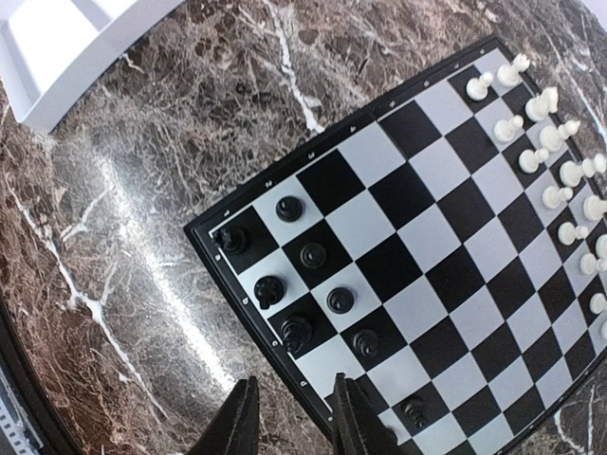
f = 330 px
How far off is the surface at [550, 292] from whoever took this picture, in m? Around 0.179 metres.
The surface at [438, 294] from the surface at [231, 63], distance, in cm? Around 21.9 centimetres.
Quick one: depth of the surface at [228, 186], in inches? Around 8.5 inches.
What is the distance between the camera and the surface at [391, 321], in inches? Around 7.3 inches.
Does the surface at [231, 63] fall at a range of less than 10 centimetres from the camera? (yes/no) No.
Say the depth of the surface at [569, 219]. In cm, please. Around 18.1 centimetres.
